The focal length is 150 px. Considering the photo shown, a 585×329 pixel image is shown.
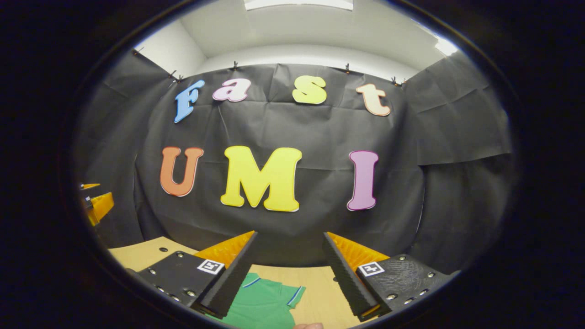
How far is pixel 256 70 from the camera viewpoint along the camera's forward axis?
76.2 centimetres

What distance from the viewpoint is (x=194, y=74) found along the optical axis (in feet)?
2.451

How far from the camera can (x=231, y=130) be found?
67.2 cm

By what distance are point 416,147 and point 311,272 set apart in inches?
37.39

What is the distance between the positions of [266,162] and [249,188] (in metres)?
0.152

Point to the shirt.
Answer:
(260, 301)

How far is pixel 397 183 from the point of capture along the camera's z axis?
0.615m

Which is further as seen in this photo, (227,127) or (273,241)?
(227,127)

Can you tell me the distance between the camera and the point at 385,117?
70.6 cm

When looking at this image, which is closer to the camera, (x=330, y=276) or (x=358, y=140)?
(x=330, y=276)

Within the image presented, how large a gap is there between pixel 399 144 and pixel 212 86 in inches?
48.81

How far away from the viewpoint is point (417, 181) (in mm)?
581

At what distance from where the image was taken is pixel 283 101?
73.4 cm

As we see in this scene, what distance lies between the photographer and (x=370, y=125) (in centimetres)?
69.5

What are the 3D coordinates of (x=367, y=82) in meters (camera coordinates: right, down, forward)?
(0.532, -0.706, 0.797)

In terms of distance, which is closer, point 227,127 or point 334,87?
point 227,127

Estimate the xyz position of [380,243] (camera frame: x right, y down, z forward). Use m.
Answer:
(0.447, 0.440, 0.564)

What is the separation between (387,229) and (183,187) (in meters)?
1.082
